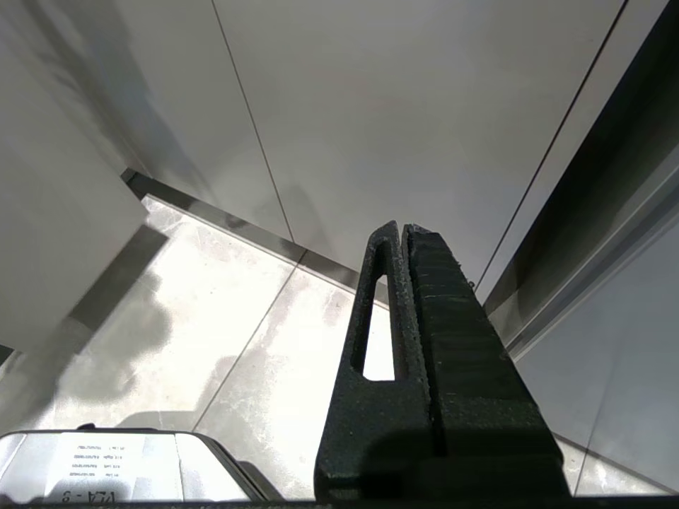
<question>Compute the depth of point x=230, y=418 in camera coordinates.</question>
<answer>81.3 cm.</answer>
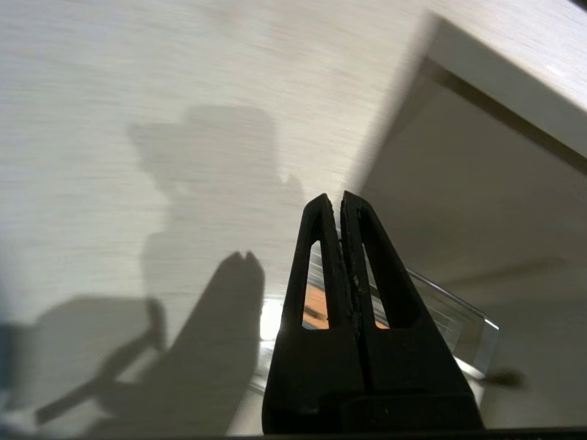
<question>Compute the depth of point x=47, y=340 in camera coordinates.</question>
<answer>18.3 cm.</answer>
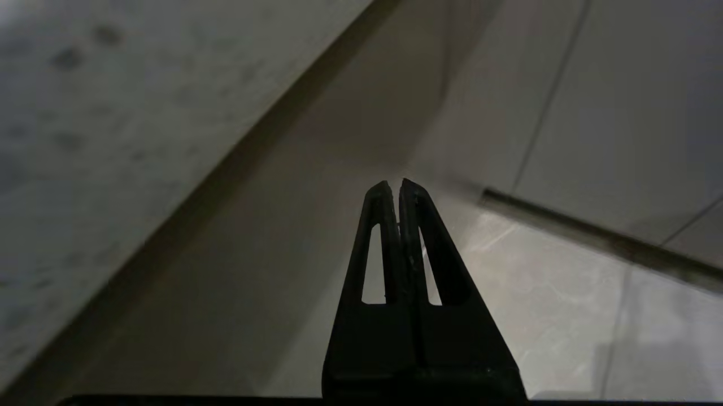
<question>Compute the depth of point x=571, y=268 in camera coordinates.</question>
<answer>88.1 cm.</answer>
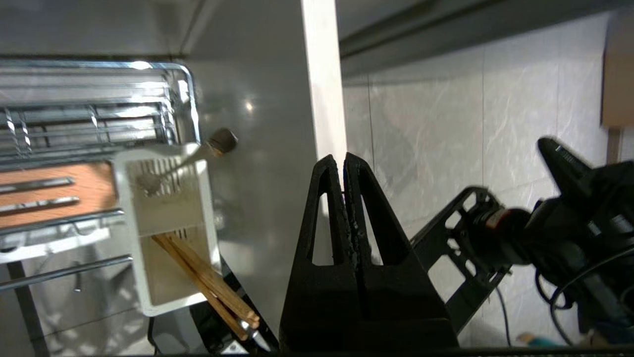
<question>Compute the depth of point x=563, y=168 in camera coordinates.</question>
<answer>34.5 cm.</answer>
